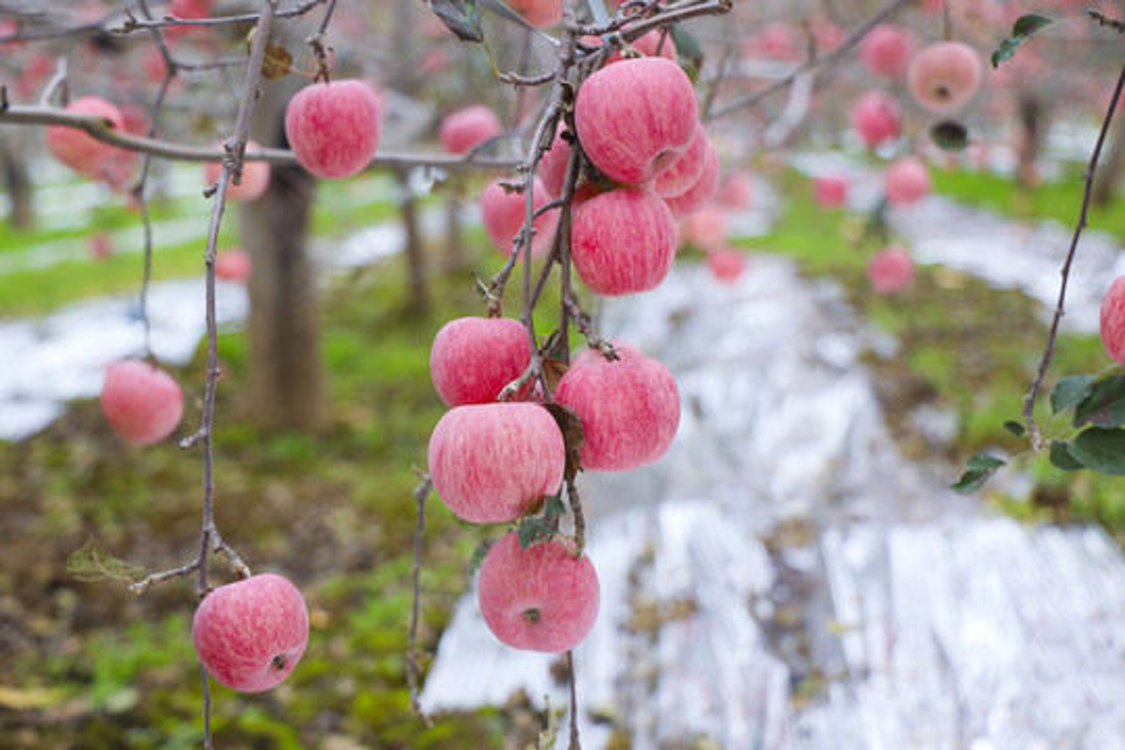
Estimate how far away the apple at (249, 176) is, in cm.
130.8
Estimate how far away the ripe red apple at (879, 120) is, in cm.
228.7
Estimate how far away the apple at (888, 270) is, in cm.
321.7
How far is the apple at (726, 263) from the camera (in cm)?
364.3
